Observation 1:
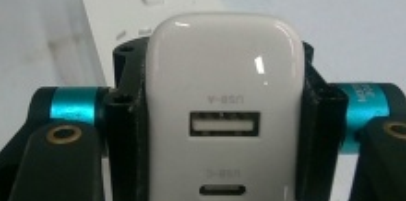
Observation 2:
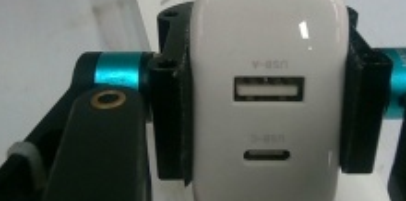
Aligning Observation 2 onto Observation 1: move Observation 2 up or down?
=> down
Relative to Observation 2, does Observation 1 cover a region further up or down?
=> up
